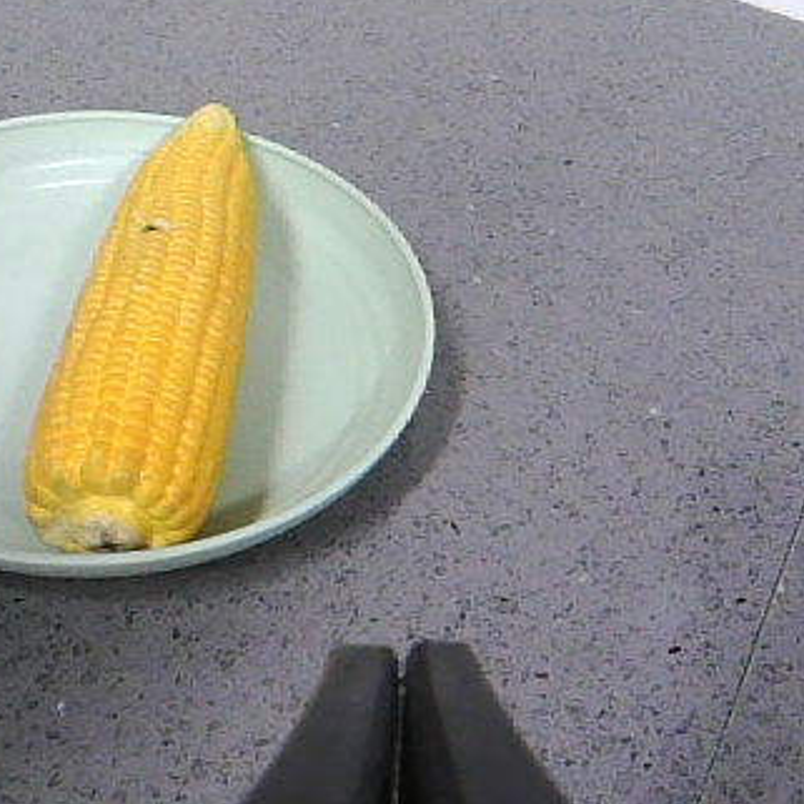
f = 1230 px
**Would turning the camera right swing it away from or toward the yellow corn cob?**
away from

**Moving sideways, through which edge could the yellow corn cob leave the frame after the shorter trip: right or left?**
left

